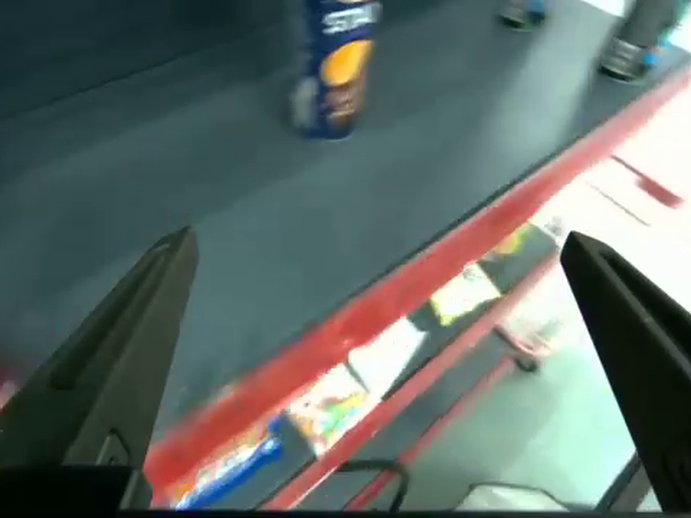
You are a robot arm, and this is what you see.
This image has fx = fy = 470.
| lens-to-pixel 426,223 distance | 41.8 cm |
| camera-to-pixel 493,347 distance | 127.7 cm |
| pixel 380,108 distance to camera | 51.8 cm |
